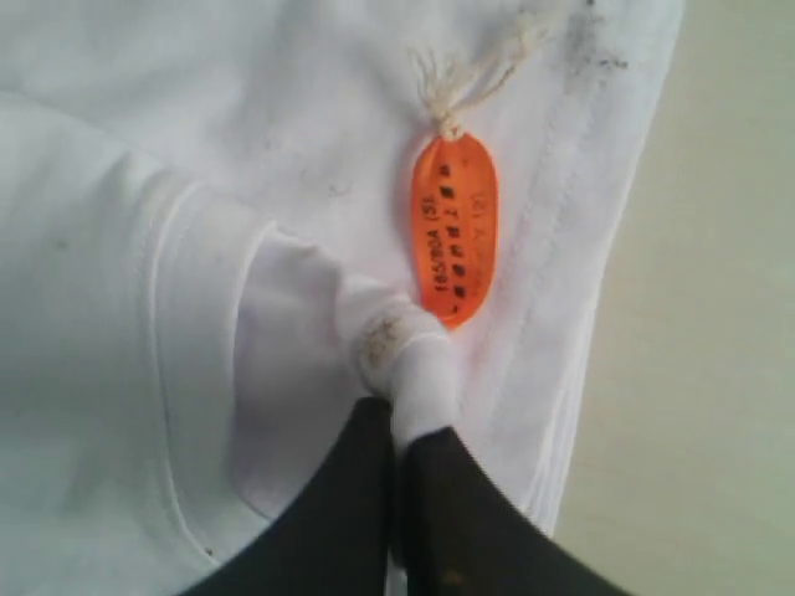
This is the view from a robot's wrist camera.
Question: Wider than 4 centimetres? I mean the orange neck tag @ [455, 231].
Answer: no

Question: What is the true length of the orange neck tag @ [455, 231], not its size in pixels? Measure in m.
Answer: Best guess, 0.045 metres.

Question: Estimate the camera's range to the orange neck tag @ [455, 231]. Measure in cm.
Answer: Its depth is about 13.5 centimetres.

